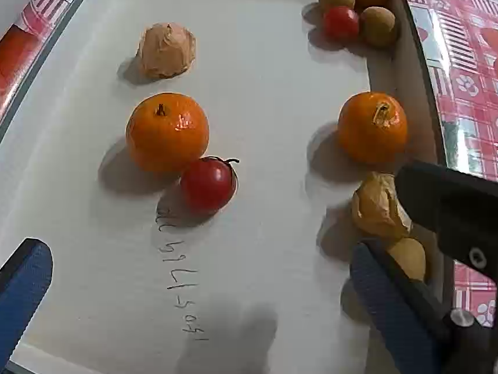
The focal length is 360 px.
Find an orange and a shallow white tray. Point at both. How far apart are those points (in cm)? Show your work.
Orange: pixel (168, 128), depth ~ 14.9 cm
Shallow white tray: pixel (259, 340), depth ~ 13.0 cm
Offset across the image ~ 9.5 cm
Depth offset = 14.9 - 13.0 = 1.9 cm
Total distance = sqrt(offset across the image**2 + depth offset**2) = sqrt(9.5**2 + 1.9**2) = 9.7 cm
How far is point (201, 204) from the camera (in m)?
0.147
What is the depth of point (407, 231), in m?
0.127
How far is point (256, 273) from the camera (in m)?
0.145
